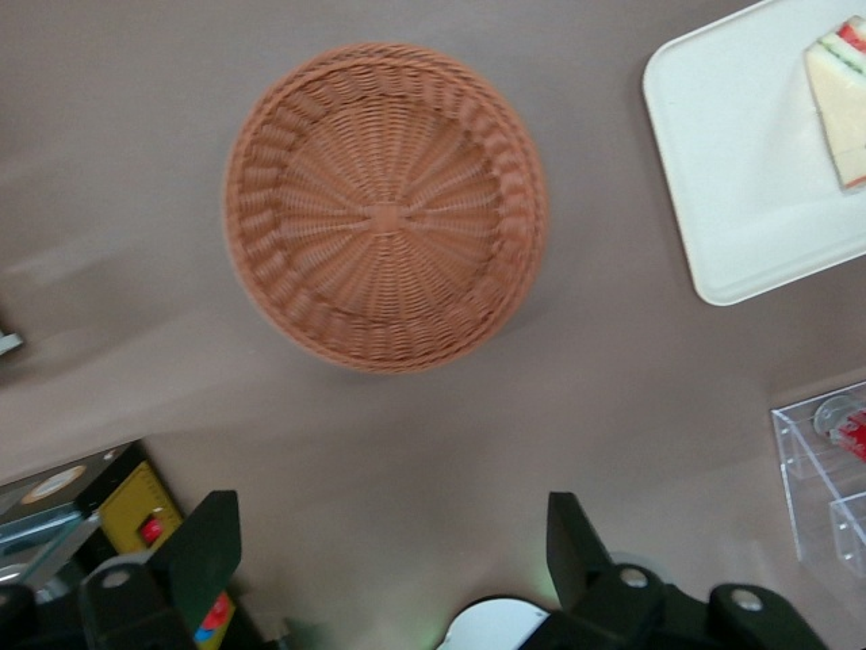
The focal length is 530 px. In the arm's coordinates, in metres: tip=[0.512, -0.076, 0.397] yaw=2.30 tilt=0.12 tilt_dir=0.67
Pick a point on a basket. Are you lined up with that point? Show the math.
Basket: pixel (386, 197)
Going straight down, the gripper lands at: (424, 275)
Gap right in the image ≈ -0.036 m
Gap up in the image ≈ 0.078 m
Image right, in the arm's axes = (cos(yaw), sin(yaw)) = (cos(2.30), sin(2.30)) = (-0.666, 0.746)
Image up, in the arm's axes = (-sin(yaw), cos(yaw)) = (-0.746, -0.666)
Move = gap right × image right + gap up × image up = -0.036 × (-0.666, 0.746) + 0.078 × (-0.746, -0.666) = (-0.034, -0.079) m
New position = tip + move = (0.512, -0.076) + (-0.034, -0.079) = (0.478, -0.155) m
Distance to move = √((-0.034)² + (-0.079)²) = 0.086 m
Lined up (within 0.02 m)? 0.086 ≥ 0.02, so no
